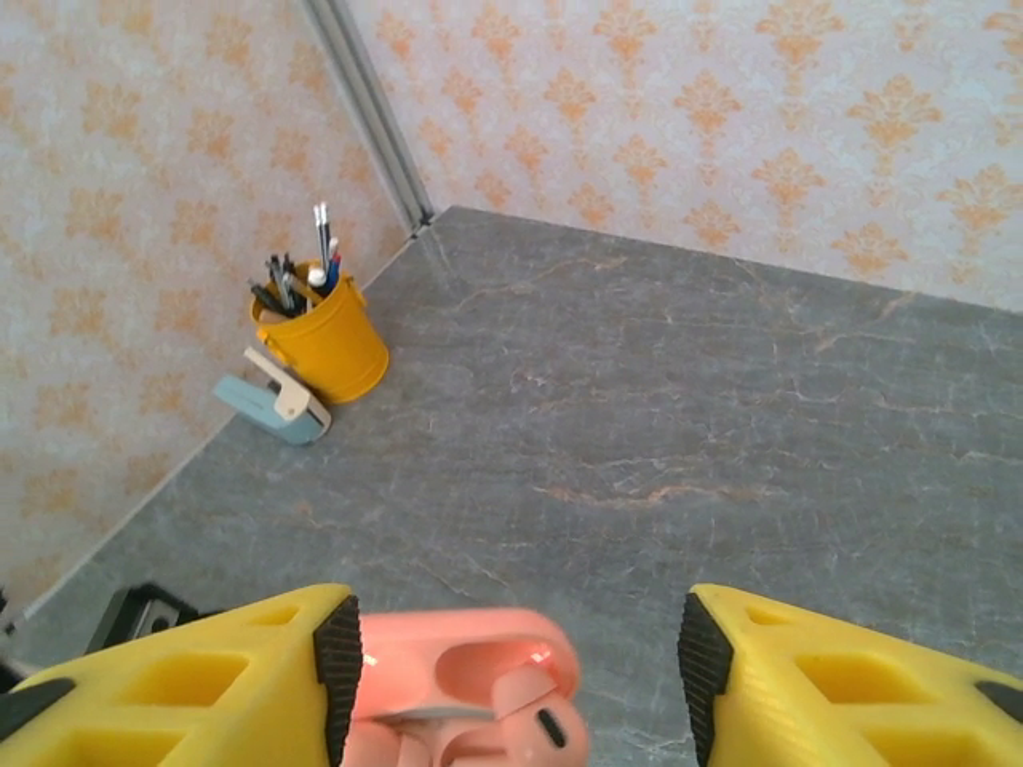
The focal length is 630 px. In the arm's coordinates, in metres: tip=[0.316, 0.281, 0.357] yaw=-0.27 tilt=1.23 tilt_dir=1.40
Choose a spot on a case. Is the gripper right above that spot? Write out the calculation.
Case: pixel (465, 689)
Spot straight below the gripper: (580, 702)
Gap right in the picture ≈ -0.024 m
Gap up in the picture ≈ 0.005 m
Picture right, in the arm's axes = (cos(yaw), sin(yaw)) = (cos(-0.27), sin(-0.27)) = (0.964, -0.267)
Picture up, in the arm's axes = (-sin(yaw), cos(yaw)) = (0.267, 0.964)
Move = gap right · picture right + gap up · picture up = -0.024 · (0.964, -0.267) + 0.005 · (0.267, 0.964) = (-0.022, 0.011) m
Target = tip + move = (0.316, 0.281) + (-0.022, 0.011) = (0.294, 0.292) m
Distance to move = √((-0.022)² + 0.011²) = 0.025 m
Lined up (within 0.02 m)? 0.025 ≥ 0.02, so no
